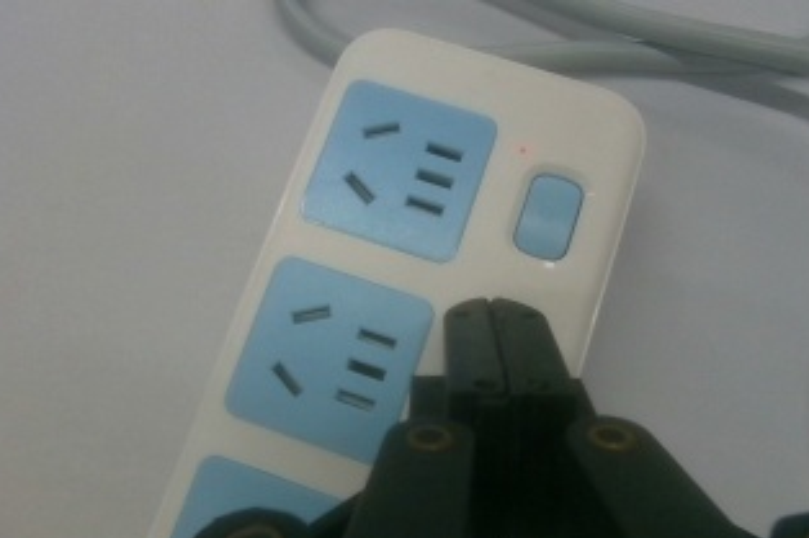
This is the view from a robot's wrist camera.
Q: Would a rightward swipe starting at the power strip at (392, 310), as seen by the camera, head toward the blue switch at (547, 217)?
A: yes
Q: From the camera's view, the power strip at (392, 310) is on which side of the blue switch at (547, 217): right or left?
A: left
Q: Suppose a haze effect is added that grows stronger toward the top of the picture; which of the power strip at (392, 310) or the blue switch at (547, 217) looks hazier?
A: the blue switch
